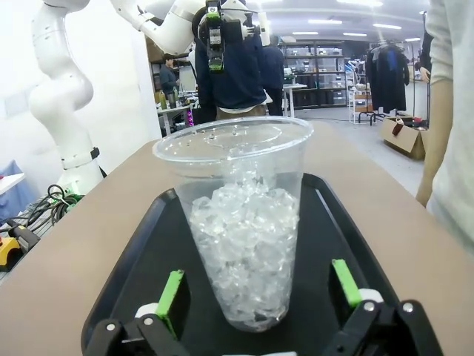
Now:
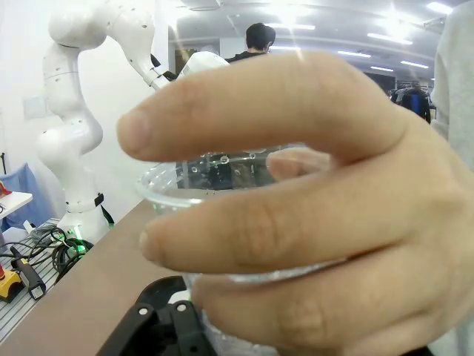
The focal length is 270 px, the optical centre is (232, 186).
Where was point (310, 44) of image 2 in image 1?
[278, 15]
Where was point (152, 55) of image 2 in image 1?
[138, 6]
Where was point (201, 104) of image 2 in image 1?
out of view
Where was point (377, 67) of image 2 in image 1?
[349, 33]
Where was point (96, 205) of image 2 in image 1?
[92, 158]
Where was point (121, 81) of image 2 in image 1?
[100, 61]
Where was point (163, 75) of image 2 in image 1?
[150, 20]
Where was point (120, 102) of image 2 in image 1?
[101, 82]
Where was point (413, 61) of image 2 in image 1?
[385, 22]
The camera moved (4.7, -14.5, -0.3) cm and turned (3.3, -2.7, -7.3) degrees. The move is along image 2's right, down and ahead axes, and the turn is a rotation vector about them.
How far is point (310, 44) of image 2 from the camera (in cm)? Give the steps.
Match in image 1: (278, 15)
Lens distortion: too large to triangulate
Estimated depth ≈ 496.0 cm
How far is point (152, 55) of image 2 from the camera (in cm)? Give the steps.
Match in image 1: (138, 6)
Lens distortion: too large to triangulate
Estimated depth ≈ 63.9 cm
